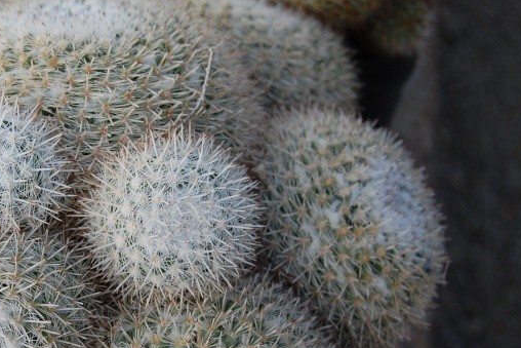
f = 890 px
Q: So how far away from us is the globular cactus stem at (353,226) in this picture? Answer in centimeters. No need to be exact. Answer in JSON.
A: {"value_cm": 32}
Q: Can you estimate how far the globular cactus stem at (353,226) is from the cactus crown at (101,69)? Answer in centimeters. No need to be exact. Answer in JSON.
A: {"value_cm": 11}
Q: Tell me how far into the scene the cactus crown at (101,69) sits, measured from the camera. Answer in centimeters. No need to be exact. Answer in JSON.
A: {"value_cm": 31}
